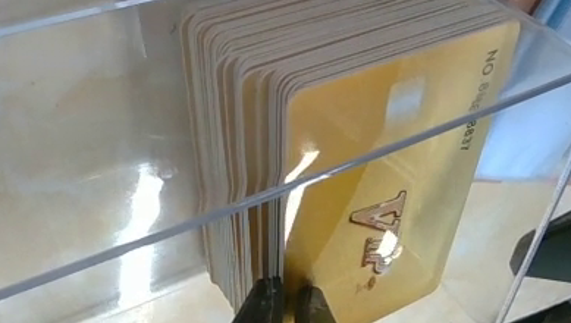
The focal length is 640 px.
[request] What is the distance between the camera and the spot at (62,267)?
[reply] Looks like 16 cm.
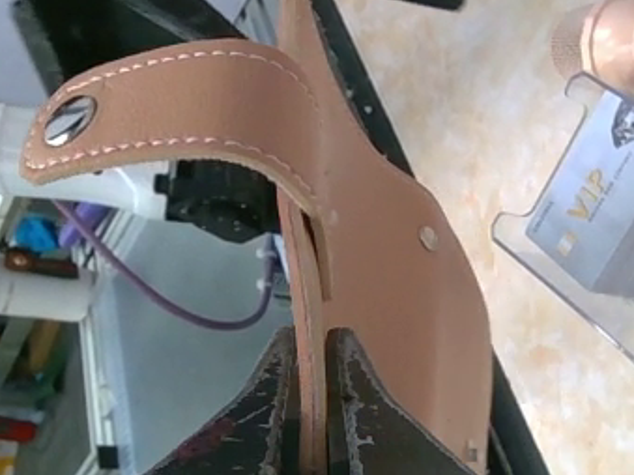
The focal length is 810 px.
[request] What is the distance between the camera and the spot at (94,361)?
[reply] Looks like 106 cm.
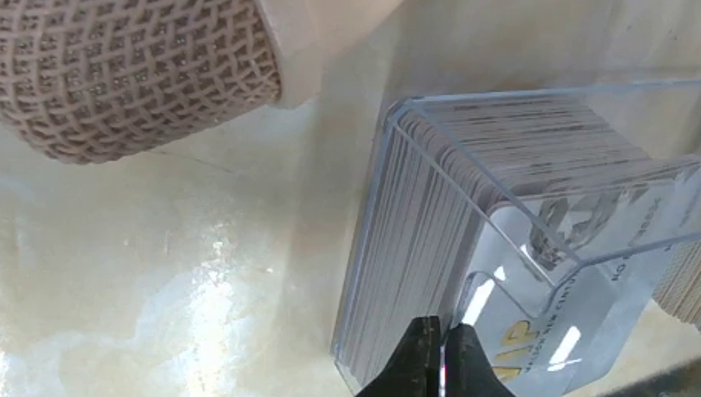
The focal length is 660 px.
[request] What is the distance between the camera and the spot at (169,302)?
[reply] Looks like 16 cm.
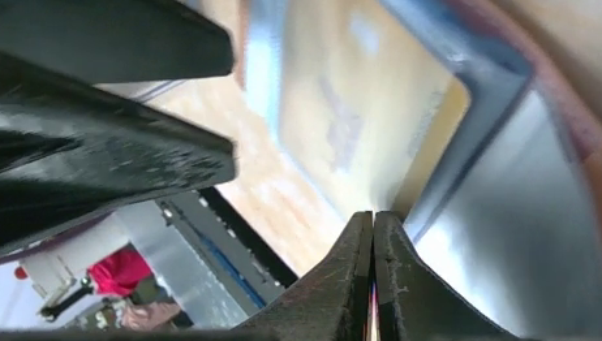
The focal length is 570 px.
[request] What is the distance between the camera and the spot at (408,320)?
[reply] Looks like 8 cm.
